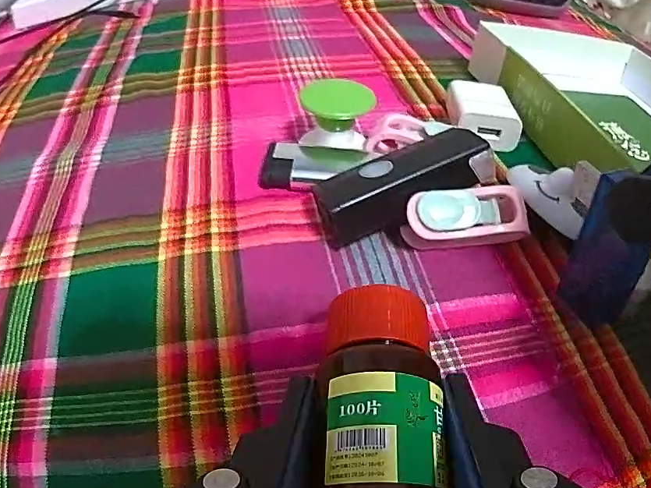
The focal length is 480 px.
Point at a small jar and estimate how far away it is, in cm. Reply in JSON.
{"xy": [381, 461], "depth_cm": 9.0}
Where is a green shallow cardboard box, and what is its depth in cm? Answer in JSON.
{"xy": [598, 102], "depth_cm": 29.4}
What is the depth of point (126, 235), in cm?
17.0
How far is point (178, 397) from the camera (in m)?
0.130
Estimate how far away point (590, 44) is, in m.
0.299
